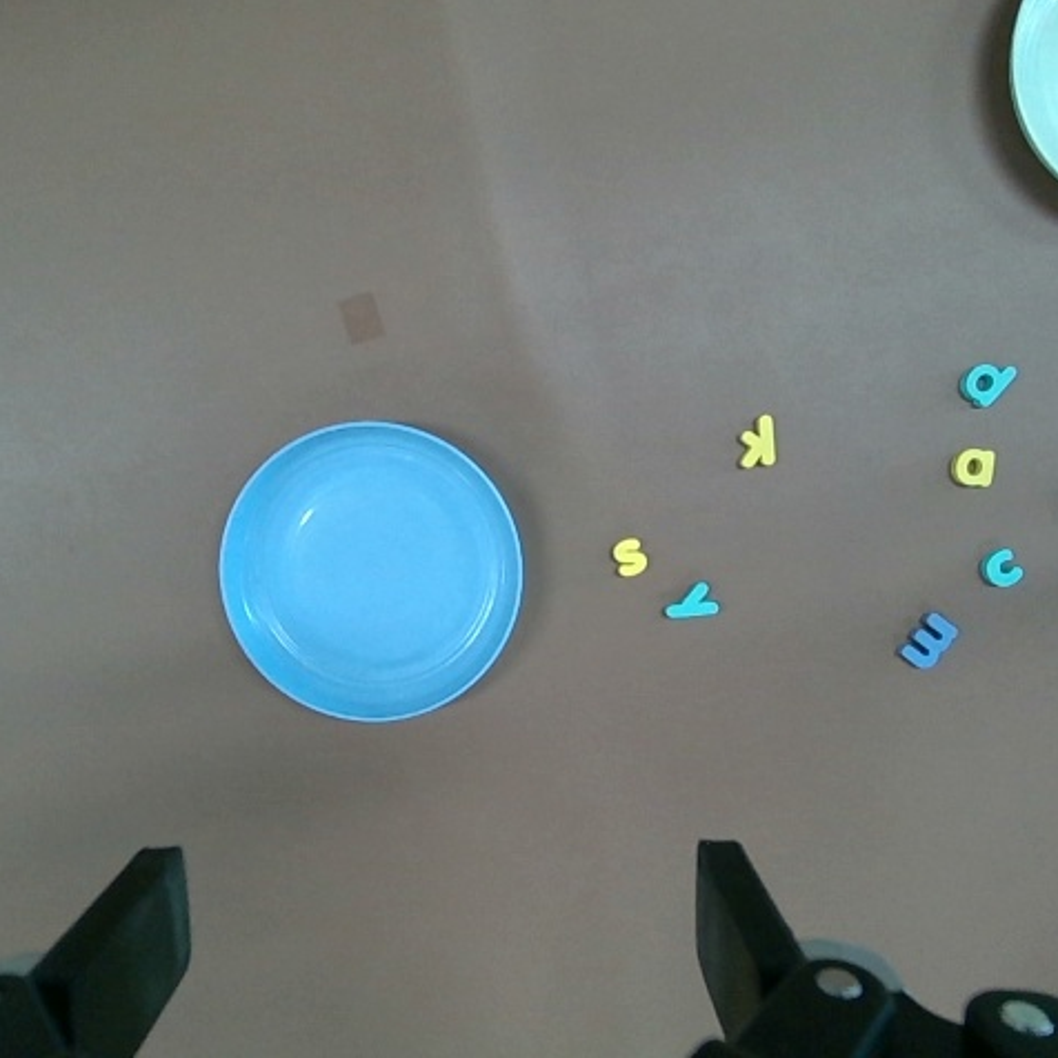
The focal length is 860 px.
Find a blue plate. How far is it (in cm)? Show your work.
Pixel: (372, 556)
Opposite edges: (221, 572), (521, 572)
Size in pixels = 521 - 221 = 300 px
Actual size: about 19.6 cm
Distance = focal length * actual size / size in pixels = 860 * 19.6 / 300 = 56.2 cm
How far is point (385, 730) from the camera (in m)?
0.597
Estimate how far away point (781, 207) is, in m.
0.558
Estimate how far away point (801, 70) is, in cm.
54.8
